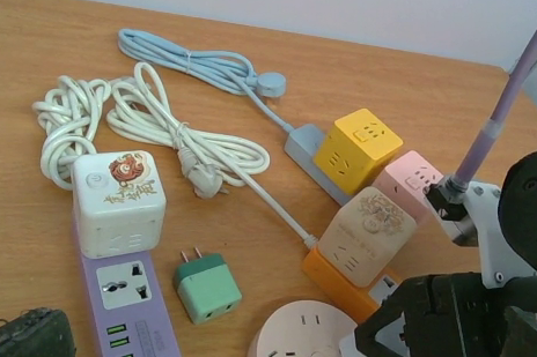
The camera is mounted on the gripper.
Prompt: From the camera's view, to catch the plug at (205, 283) before it topples sideways into the white adapter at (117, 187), put the support on its right or left side?
Response: Left

Prompt: If a robot mixed up left and right and fetched what it thought was the left one of the white adapter and the plug in this image, which would it bring, the white adapter or the plug?
Response: The plug

Prompt: A caption banner slides in from one edge of the photo. From which edge, bottom or top, must it come to cover the white adapter before the plug?
Response: Top

Prompt: If fog creeps into the image from the bottom edge, which of the plug or the white adapter is swallowed first?
Response: The plug

